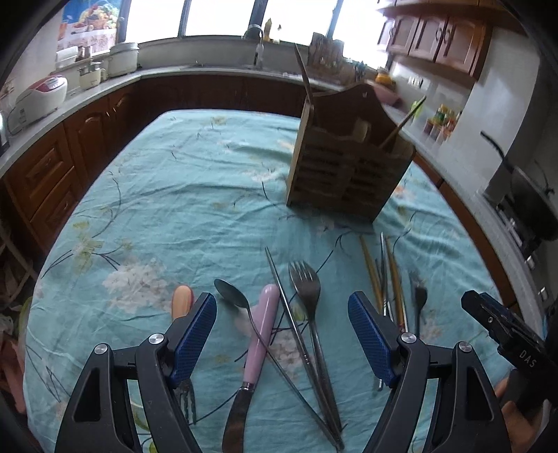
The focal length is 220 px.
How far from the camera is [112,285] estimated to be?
0.164 metres

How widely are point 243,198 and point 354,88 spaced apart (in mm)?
216

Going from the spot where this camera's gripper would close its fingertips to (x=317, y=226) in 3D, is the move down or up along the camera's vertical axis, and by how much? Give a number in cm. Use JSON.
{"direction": "up", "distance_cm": 5.0}

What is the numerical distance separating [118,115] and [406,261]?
144.1cm

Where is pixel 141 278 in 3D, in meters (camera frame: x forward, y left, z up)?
(0.179, 0.141, -0.040)

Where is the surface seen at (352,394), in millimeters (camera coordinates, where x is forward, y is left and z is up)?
(149, -63, -141)

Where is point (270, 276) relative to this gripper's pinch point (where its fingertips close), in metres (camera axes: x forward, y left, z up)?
(0.086, 0.012, -0.004)

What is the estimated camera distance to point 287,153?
0.390 m

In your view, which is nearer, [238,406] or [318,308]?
[238,406]

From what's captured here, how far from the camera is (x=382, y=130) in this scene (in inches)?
10.17

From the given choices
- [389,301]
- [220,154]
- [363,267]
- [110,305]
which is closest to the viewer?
[110,305]

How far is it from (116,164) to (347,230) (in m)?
0.404

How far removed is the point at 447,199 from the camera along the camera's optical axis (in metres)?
0.531

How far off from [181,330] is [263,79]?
1370 mm

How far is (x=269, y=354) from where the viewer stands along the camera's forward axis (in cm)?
16.4

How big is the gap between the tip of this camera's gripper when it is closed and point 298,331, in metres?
0.075

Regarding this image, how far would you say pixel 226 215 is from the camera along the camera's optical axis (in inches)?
10.15

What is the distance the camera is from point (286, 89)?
1.085 meters

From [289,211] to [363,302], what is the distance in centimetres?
20.2

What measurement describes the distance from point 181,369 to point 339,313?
17.1 centimetres

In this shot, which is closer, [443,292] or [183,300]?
[183,300]

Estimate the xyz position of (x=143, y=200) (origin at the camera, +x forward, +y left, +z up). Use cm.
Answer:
(24.4, 18.9, 5.2)

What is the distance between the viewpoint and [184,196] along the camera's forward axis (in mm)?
265

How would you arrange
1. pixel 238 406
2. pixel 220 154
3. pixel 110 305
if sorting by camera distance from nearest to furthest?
1. pixel 238 406
2. pixel 110 305
3. pixel 220 154

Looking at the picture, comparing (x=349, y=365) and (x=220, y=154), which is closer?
(x=349, y=365)

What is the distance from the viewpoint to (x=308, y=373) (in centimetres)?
15.9

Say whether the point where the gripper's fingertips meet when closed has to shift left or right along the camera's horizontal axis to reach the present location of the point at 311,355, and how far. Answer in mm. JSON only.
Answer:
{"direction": "right", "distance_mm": 26}
